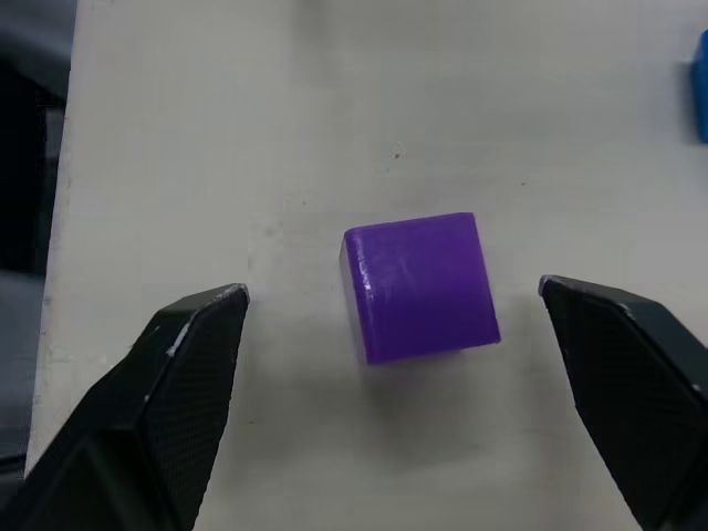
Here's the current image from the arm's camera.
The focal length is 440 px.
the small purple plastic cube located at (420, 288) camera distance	89 mm
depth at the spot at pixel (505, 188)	120 mm
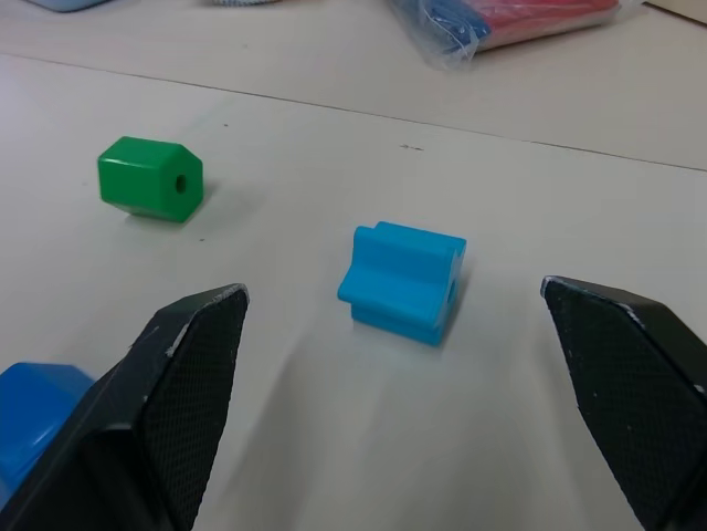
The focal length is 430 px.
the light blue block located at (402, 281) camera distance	125 mm
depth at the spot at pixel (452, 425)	112 mm
